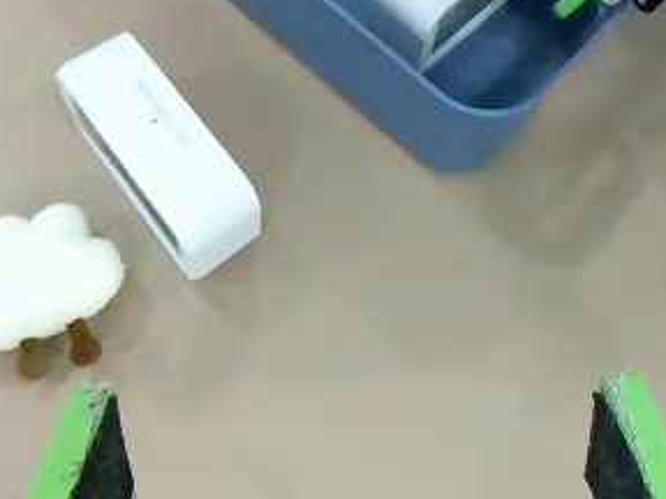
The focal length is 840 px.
- How far off is the digital clock at (160, 151) from whoever took this picture? In cm, please.
- 42.7 cm
- Find the distance between the spot at (72, 366) and the camera. In cm, please.
- 46.1 cm
- Has the spot at (354, 414) got more than 20 cm of space between it and the camera?
- yes
- What distance separates the spot at (304, 227) from the camera? In cm, please.
- 49.3 cm
- what depth is the spot at (593, 308) at
In cm, please.
- 48.7 cm
